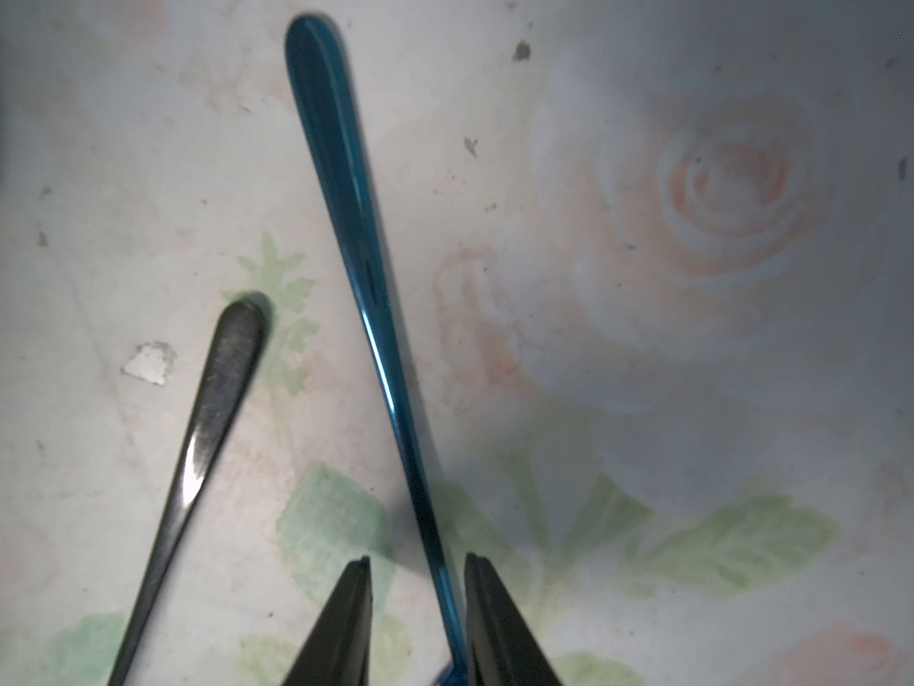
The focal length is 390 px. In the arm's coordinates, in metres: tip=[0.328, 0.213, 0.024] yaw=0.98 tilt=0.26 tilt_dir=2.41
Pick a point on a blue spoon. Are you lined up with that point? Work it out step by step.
Blue spoon: pixel (359, 267)
Going straight down, the gripper lands at: (407, 538)
Gap right in the picture ≈ -0.012 m
Gap up in the picture ≈ 0.069 m
Picture right, in the arm's axes = (cos(yaw), sin(yaw)) = (cos(0.98), sin(0.98)) = (0.557, 0.830)
Picture up, in the arm's axes = (-sin(yaw), cos(yaw)) = (-0.830, 0.557)
Move = gap right × picture right + gap up × picture up = -0.012 × (0.557, 0.830) + 0.069 × (-0.830, 0.557) = (-0.064, 0.028) m
New position = tip + move = (0.328, 0.213) + (-0.064, 0.028) = (0.264, 0.241) m
Length of the move = √((-0.064)² + 0.028²) = 0.070 m
Lined up (within 0.02 m)? 0.070 ≥ 0.02, so no
